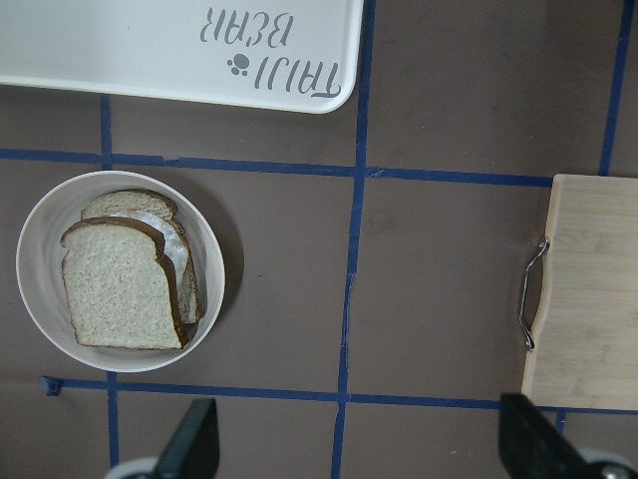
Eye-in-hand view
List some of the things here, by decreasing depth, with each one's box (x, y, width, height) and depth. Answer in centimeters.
wooden cutting board: [522, 175, 116, 234], 46.3 cm
white bowl: [16, 171, 209, 201], 45.1 cm
bread slice: [82, 190, 120, 134], 43.4 cm
white tray: [0, 0, 363, 113], 42.5 cm
bread slice: [61, 217, 126, 132], 42.1 cm

